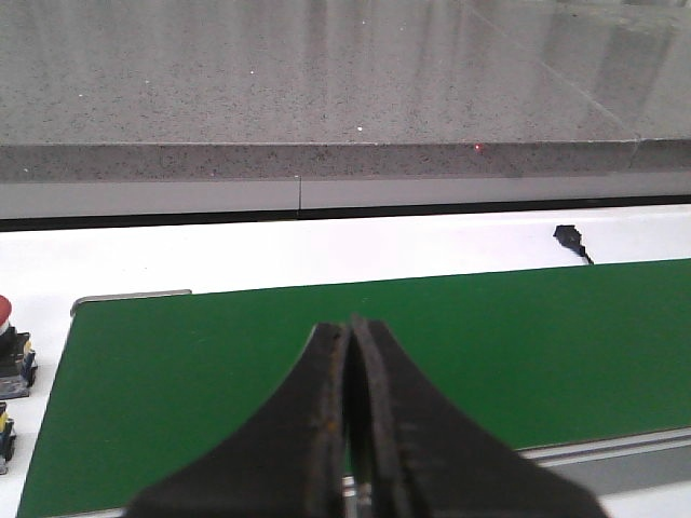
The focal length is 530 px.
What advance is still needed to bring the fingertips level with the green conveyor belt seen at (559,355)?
21.9 cm
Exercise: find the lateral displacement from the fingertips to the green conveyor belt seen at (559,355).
15.1 cm right
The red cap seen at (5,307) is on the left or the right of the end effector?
left
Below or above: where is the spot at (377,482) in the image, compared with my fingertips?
below
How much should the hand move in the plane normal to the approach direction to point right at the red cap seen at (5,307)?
22.4 cm left, 9.8 cm down
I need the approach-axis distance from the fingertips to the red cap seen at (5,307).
22.6 cm
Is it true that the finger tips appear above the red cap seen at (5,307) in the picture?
no
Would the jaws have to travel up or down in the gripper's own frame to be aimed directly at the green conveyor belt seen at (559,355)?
down
